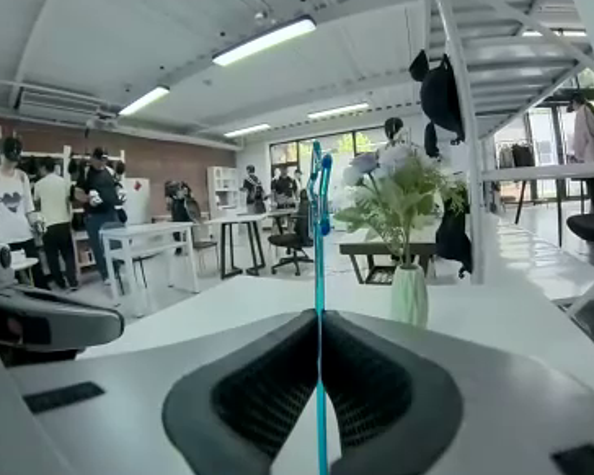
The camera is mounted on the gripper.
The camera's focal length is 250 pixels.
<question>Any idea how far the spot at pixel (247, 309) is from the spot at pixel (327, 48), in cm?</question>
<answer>About 359.2 cm</answer>
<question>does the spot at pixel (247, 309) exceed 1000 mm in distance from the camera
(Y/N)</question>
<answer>N</answer>
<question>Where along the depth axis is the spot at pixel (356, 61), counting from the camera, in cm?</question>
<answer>About 314.2 cm</answer>
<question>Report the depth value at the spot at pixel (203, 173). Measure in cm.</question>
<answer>About 507.7 cm</answer>
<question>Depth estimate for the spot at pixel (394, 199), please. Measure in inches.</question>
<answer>About 12.9 in</answer>
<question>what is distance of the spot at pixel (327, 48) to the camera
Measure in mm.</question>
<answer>About 2783 mm</answer>
